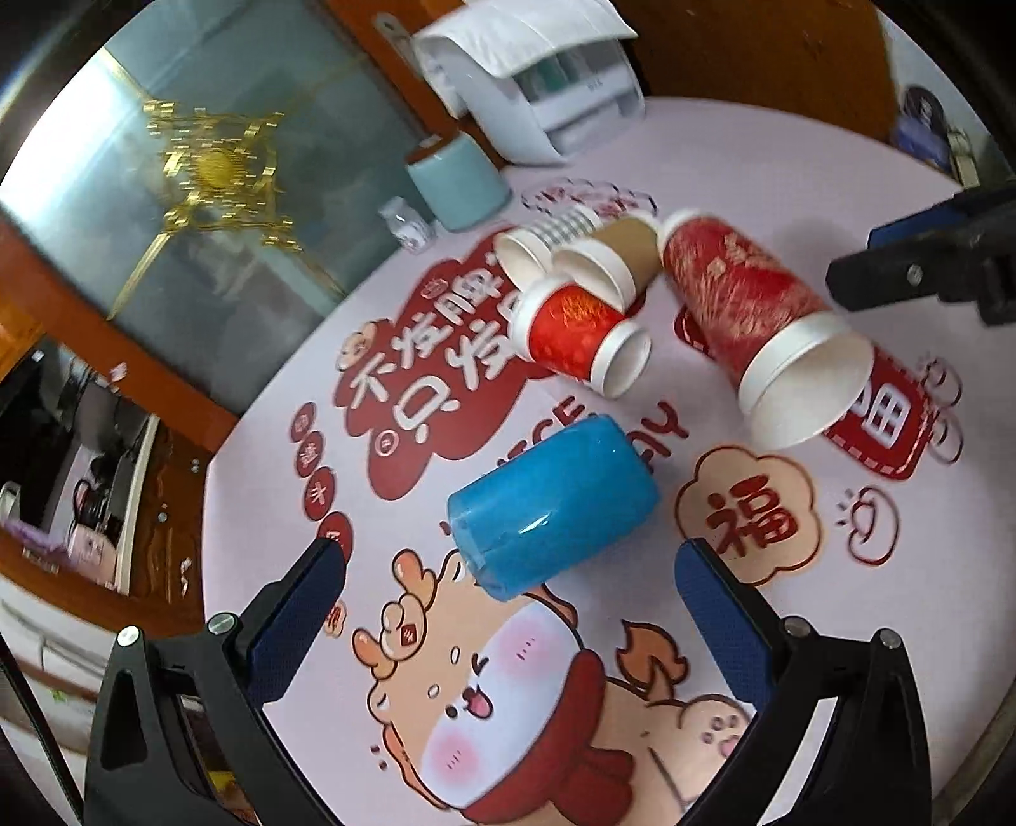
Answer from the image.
Does the blue plastic cup at x=551, y=504 measure more than 5 inches in width?
Answer: No.
Relative to where the blue plastic cup at x=551, y=504 is in the frame, is the small red cup at x=582, y=332 up or down?
Answer: Up.
Which vertical direction in the image is the blue plastic cup at x=551, y=504 from the tall red paper cup at x=762, y=323? Answer up or down.
Answer: Down.
Toward which side of the frame must the small red cup at x=582, y=332 be moved to get to the tall red paper cup at x=762, y=323? Say left or right.
Answer: Right.
